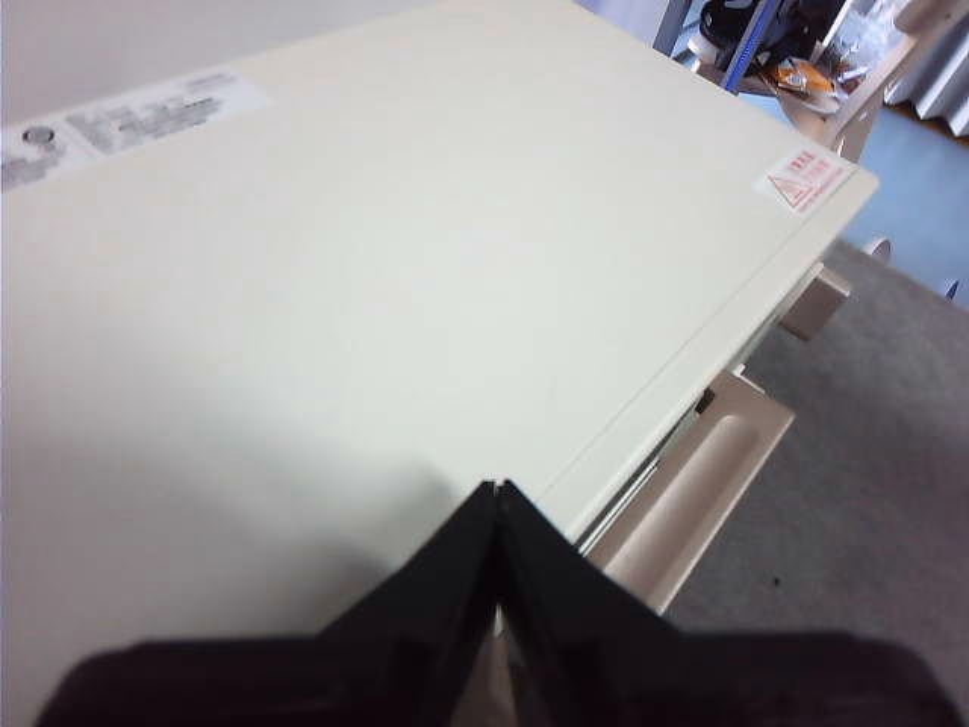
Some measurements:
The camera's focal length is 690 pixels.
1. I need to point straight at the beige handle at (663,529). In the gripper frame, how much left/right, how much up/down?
right 4.4 cm; down 3.5 cm
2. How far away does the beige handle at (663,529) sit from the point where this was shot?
18.5 cm
